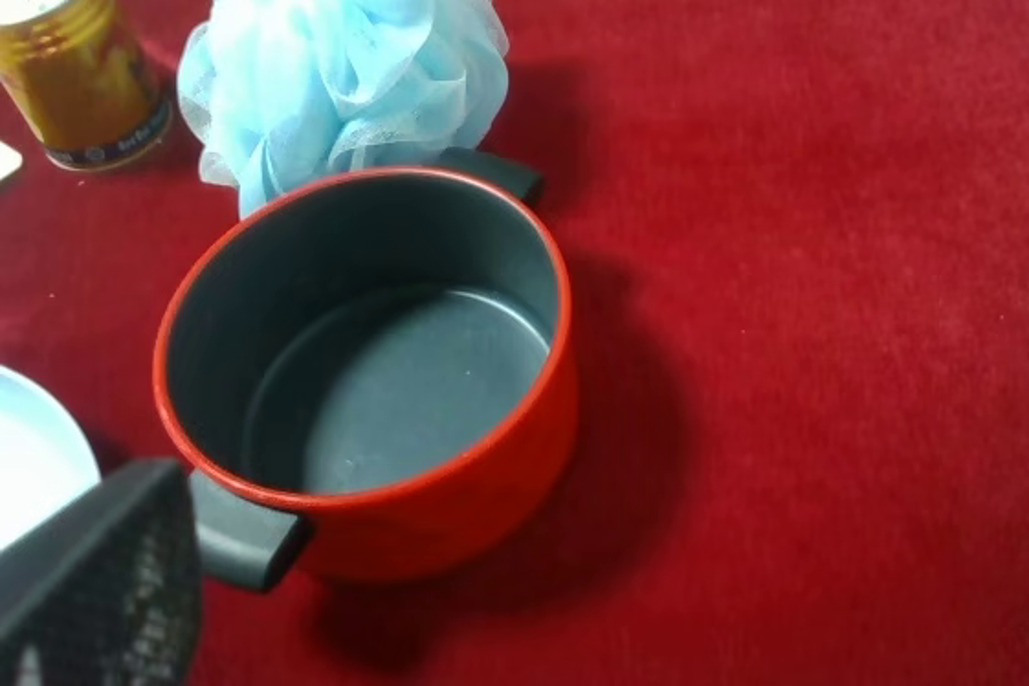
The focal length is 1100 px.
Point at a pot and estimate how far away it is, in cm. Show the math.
Location: (479, 501)
Opposite edges: (155, 390), (574, 361)
Span in pixels = sqrt((574 - 155)^2 + (390 - 361)^2) = 420 px
True span: about 14.1 cm
Distance from the camera = focal length * true span / span in pixels = 1100 * 14.1 / 420 = 36.9 cm
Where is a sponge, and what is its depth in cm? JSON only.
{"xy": [340, 55], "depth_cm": 44.0}
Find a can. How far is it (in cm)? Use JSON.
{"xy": [79, 55], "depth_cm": 50.4}
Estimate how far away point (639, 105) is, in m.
0.542
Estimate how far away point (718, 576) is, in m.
0.383
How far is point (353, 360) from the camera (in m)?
0.455
